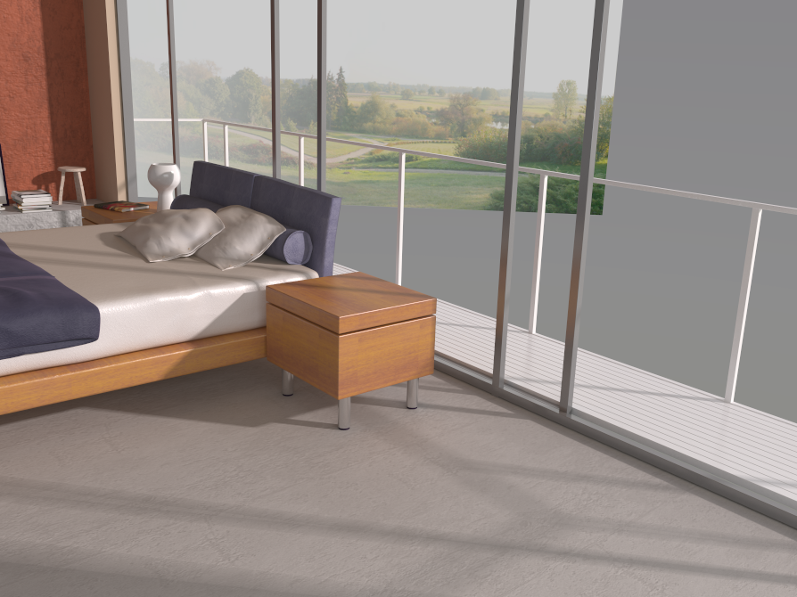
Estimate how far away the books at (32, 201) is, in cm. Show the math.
Edges: (12, 201), (52, 201)
Actual size ≈ 35.8 cm
Size in pixels = 52 − 12 = 40 px
Focal length ≈ 790 px
Distance from the camera = focal length × actual size ÷ size in pixels = 790 × 35.8 ÷ 40 = 707.0 cm
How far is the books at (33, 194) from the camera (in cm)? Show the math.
Edges: (11, 194), (49, 193)
Actual size ≈ 34.1 cm
Size in pixels = √((49 − 11)² + (194 − 193)²) = 38 px
Distance from the camera = focal length × actual size ÷ size in pixels = 790 × 34.1 ÷ 38 = 708.9 cm
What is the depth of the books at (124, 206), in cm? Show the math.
Edges: (93, 206), (149, 206)
Actual size ≈ 40.4 cm
Size in pixels = 149 − 93 = 56 px
Distance from the camera = focal length × actual size ÷ size in pixels = 790 × 40.4 ÷ 56 = 569.9 cm
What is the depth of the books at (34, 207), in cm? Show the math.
Edges: (13, 206), (51, 208)
Actual size ≈ 34.6 cm
Size in pixels = √((51 − 13)² + (208 − 206)²) = 38 px
Distance from the camera = focal length × actual size ÷ size in pixels = 790 × 34.6 ÷ 38 = 719.3 cm
